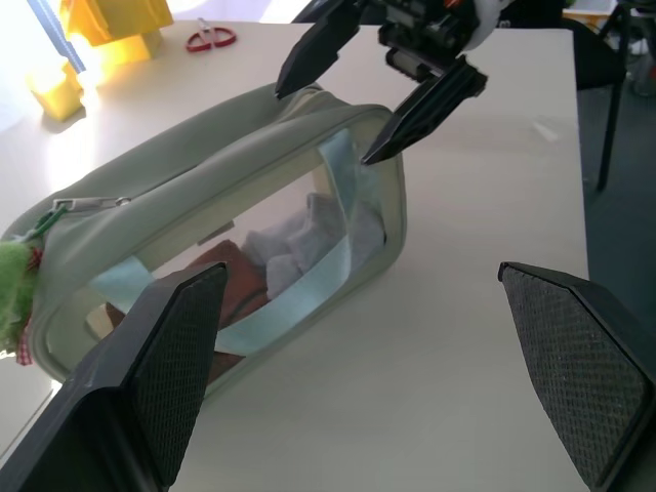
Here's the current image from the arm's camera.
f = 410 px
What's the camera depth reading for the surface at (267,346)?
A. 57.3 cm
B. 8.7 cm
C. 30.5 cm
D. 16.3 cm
C.

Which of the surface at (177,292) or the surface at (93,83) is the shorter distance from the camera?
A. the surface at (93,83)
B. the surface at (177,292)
B.

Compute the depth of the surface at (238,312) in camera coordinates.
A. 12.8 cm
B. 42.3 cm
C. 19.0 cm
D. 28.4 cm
D.

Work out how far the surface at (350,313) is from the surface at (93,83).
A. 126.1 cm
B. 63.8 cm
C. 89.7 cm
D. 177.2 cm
B.

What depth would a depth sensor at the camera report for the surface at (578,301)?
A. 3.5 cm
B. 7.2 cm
B.

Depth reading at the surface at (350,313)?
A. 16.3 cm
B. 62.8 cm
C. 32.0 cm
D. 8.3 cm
C.

